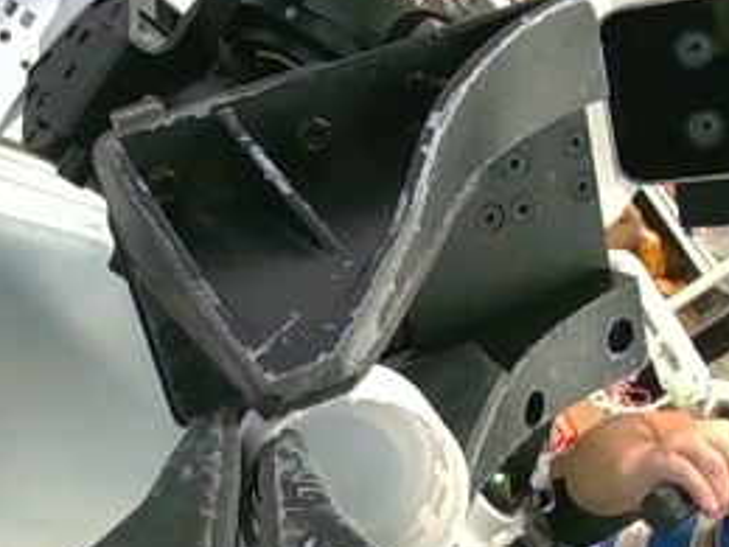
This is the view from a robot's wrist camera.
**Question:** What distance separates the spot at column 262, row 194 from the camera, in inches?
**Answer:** Roughly 7.5in from the viewpoint.

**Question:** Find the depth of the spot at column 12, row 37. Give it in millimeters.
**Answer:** I'd say 543mm.

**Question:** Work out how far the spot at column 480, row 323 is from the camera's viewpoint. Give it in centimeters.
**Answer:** Approximately 23.6cm.

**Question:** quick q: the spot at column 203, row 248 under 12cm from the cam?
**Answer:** no

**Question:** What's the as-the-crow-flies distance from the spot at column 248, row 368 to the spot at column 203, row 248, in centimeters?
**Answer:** Around 4.0cm, point to point.

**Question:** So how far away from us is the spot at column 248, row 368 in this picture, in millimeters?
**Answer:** That's 141mm.

